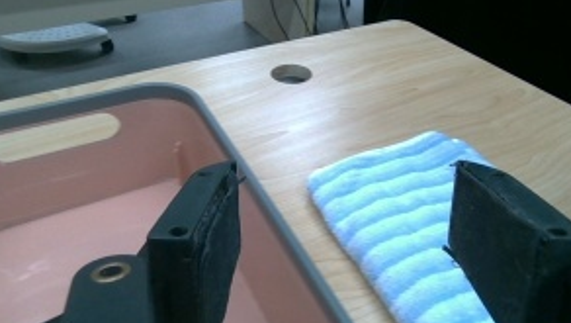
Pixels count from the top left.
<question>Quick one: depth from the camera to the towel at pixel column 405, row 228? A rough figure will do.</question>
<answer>0.30 m or so.</answer>
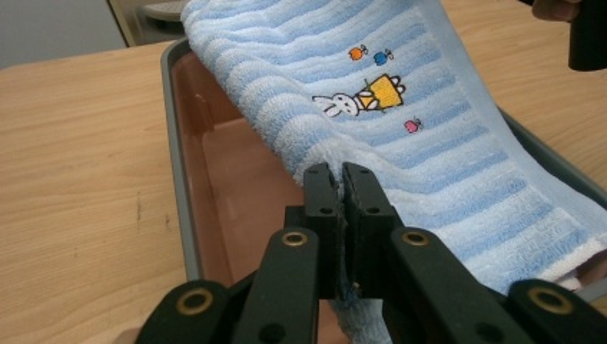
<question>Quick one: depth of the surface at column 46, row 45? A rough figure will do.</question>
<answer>1.11 m or so.</answer>
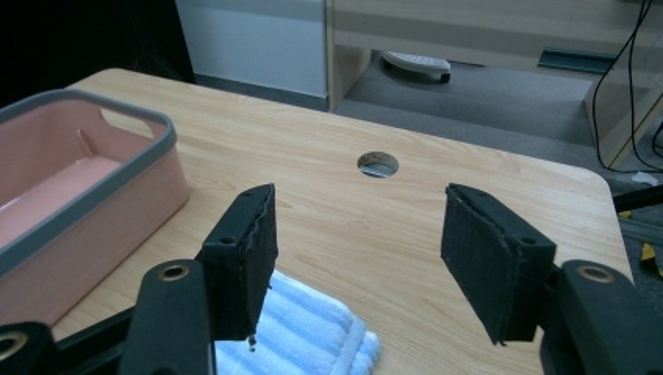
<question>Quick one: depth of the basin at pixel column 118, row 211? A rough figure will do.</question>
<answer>0.28 m or so.</answer>
